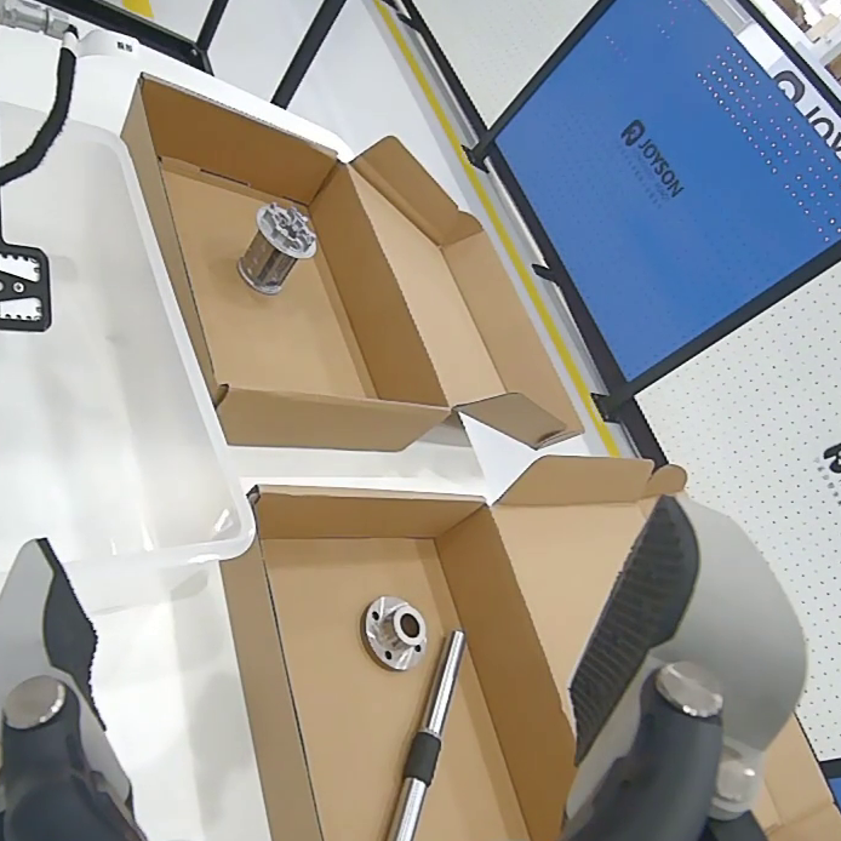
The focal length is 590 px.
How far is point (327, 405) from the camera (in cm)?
45.1
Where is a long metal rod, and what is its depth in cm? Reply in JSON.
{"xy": [419, 757], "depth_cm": 37.1}
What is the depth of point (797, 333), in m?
1.871
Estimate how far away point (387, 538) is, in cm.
47.0
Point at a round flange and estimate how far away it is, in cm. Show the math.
Location: (394, 636)
Edges: (395, 596), (395, 670)
Size in the image = 670 - 596 = 74 px
Physical size ≈ 5.1 cm
Distance from the camera = focal length * physical size / size in the image = 590 * 5.1 / 74 = 40.7 cm
